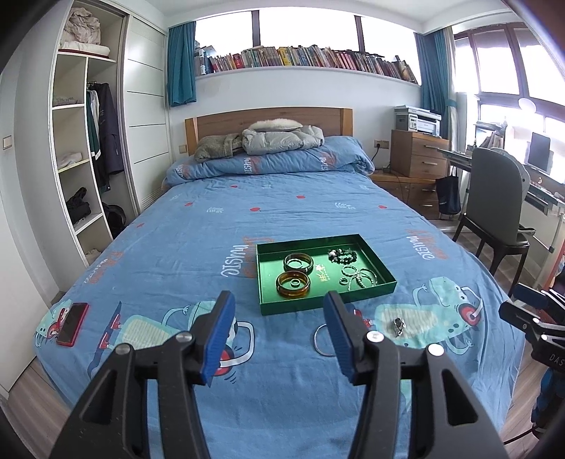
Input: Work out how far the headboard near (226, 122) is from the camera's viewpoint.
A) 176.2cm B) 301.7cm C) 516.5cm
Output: A
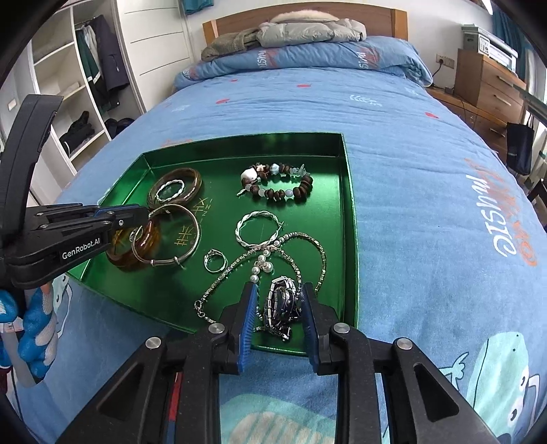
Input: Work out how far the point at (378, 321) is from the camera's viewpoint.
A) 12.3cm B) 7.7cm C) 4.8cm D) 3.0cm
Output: A
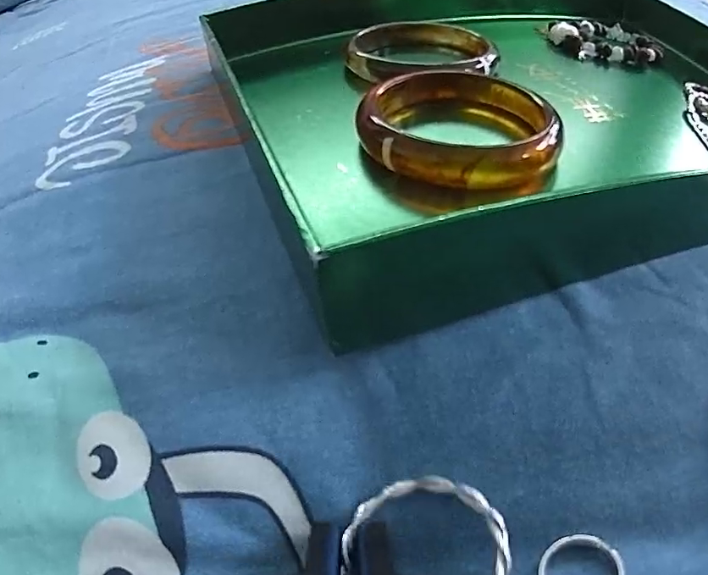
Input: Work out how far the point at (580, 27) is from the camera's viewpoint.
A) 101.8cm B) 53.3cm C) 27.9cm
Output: C
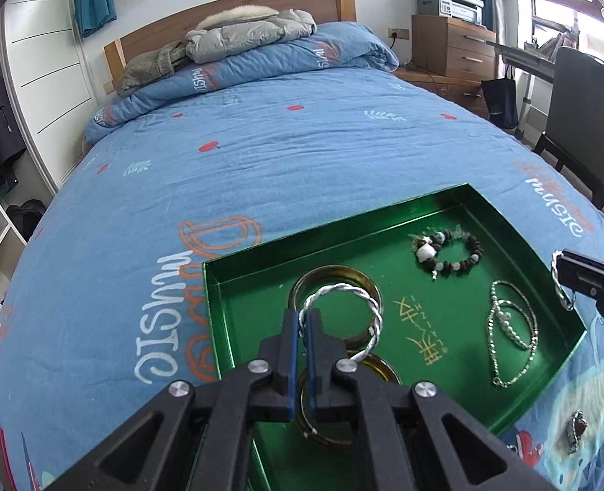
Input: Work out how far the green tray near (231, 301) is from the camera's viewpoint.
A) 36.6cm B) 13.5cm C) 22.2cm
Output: C
